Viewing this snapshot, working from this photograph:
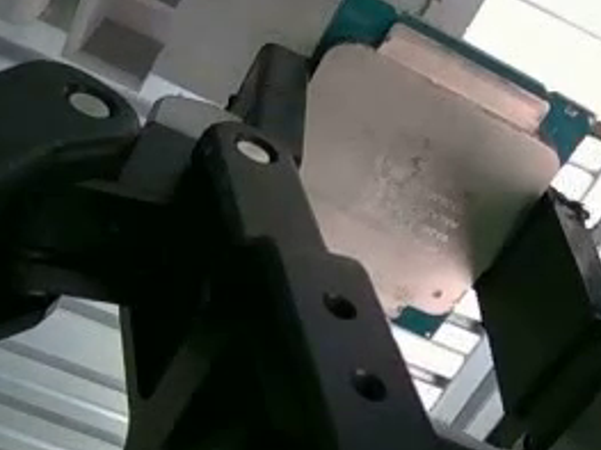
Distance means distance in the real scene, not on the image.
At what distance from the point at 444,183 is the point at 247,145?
0.046m

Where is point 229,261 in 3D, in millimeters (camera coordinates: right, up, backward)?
(-7, -4, -91)

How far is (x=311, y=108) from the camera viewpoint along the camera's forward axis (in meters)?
0.139

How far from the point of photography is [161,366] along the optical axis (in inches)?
3.99

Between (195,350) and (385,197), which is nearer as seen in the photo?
(195,350)

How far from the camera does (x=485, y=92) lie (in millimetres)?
137

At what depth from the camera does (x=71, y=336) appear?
0.475m

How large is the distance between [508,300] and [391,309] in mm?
23

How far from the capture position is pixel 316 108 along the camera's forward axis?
13.9 centimetres

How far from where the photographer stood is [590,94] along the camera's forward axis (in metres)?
0.386

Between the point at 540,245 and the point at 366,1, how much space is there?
47mm

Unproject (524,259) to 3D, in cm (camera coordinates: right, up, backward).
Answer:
(3.6, -0.6, -14.5)

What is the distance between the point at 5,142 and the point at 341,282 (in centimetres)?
3.6

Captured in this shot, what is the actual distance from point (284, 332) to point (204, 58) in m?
0.315

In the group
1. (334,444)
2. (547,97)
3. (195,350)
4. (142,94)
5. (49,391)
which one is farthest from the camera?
(49,391)

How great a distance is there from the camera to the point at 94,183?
4.01 inches

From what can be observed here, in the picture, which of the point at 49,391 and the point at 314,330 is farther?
the point at 49,391

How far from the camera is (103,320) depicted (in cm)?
46.8

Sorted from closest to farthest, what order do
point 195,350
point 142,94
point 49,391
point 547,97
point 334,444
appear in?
point 334,444
point 195,350
point 547,97
point 142,94
point 49,391

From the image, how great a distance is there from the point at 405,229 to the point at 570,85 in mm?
261

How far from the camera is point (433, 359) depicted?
46.7cm

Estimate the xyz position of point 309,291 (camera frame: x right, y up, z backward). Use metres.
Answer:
(0.001, -0.006, -0.085)
